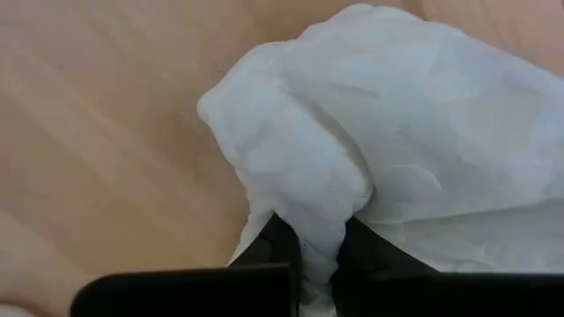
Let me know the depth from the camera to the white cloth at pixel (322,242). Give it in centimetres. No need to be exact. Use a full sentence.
The white cloth at pixel (322,242) sits 8 centimetres from the camera.

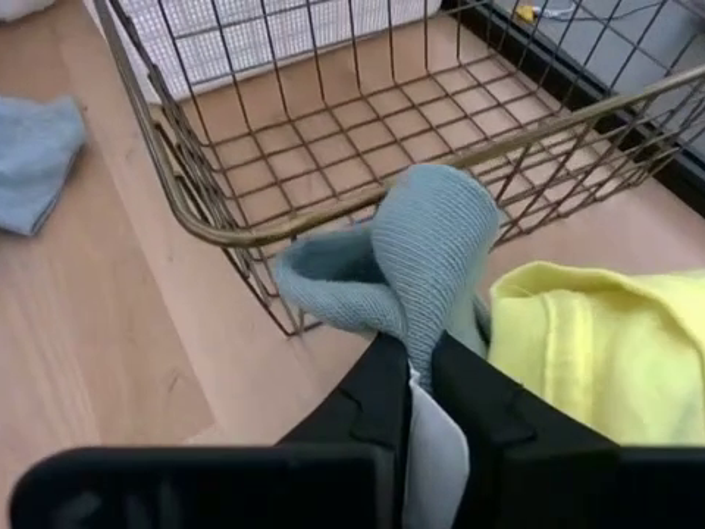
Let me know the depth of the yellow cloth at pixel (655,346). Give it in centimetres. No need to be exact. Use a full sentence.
The yellow cloth at pixel (655,346) sits 13 centimetres from the camera.

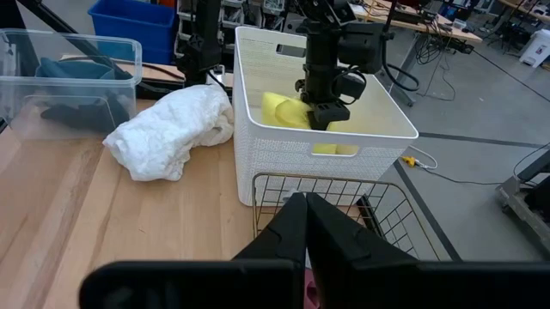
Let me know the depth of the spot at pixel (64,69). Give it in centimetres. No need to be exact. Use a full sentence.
The spot at pixel (64,69) sits 53 centimetres from the camera.

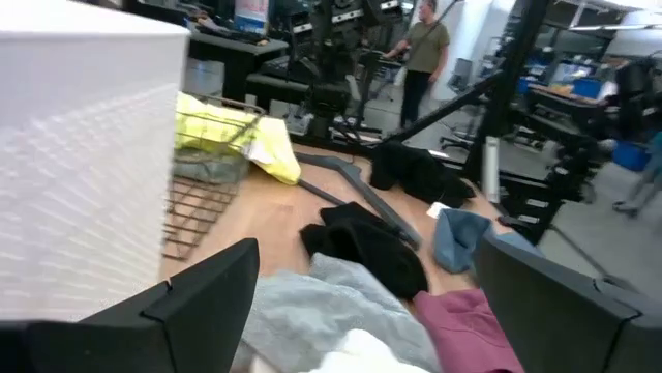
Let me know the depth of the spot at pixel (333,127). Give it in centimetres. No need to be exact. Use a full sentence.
The spot at pixel (333,127) sits 76 centimetres from the camera.

